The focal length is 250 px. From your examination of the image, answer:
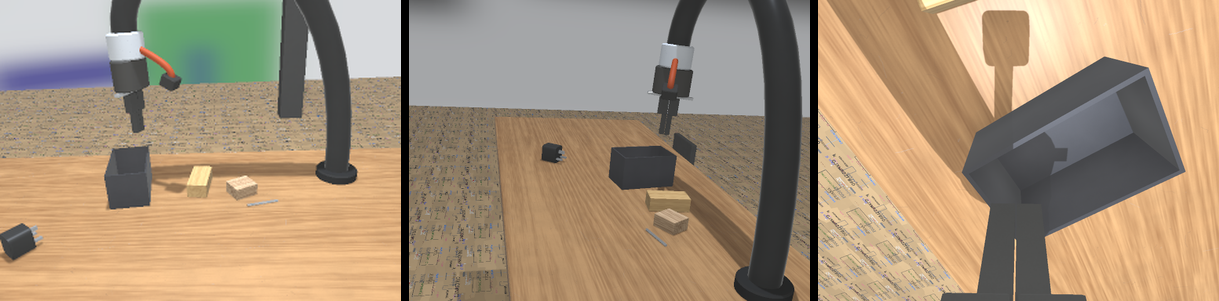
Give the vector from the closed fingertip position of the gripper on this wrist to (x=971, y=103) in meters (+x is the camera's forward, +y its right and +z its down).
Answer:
(0.108, -0.043, -0.076)

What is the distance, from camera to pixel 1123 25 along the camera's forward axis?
0.696 ft

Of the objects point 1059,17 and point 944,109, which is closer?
point 1059,17

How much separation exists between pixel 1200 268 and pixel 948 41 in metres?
0.414

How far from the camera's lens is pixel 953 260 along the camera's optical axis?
0.322 metres

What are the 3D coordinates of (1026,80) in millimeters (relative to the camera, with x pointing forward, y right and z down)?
(230, 7, -63)

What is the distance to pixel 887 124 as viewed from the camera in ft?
0.800

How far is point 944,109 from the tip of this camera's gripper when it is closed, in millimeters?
148

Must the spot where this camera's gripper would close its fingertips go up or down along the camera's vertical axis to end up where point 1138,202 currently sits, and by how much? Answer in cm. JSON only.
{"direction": "down", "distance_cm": 2.8}

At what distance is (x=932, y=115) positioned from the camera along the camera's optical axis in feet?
0.790

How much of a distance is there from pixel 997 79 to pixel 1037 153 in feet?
0.269

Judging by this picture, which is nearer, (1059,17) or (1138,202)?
(1059,17)

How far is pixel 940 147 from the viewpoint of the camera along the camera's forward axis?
0.838 feet

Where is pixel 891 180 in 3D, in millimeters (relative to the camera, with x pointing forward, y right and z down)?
(270, -136, 33)

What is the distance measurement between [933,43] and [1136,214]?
0.926ft

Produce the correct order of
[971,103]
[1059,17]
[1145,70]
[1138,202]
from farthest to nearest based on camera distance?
[1138,202] > [971,103] > [1059,17] > [1145,70]

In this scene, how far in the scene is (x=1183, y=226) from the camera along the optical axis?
0.308 metres

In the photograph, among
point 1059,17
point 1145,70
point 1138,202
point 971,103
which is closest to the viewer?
point 1145,70

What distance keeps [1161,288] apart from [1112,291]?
70mm

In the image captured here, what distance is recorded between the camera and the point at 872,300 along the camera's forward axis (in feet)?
5.383

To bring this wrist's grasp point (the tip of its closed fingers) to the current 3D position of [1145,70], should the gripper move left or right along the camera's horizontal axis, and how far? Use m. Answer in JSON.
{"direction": "right", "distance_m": 0.078}

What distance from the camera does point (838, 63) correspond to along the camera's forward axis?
21.9 cm

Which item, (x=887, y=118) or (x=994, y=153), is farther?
(x=887, y=118)

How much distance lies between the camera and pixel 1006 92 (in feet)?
0.767

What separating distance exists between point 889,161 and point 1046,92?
174mm

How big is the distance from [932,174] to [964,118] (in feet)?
0.241

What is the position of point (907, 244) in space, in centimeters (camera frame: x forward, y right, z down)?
(144.3, -63.3, 53.4)
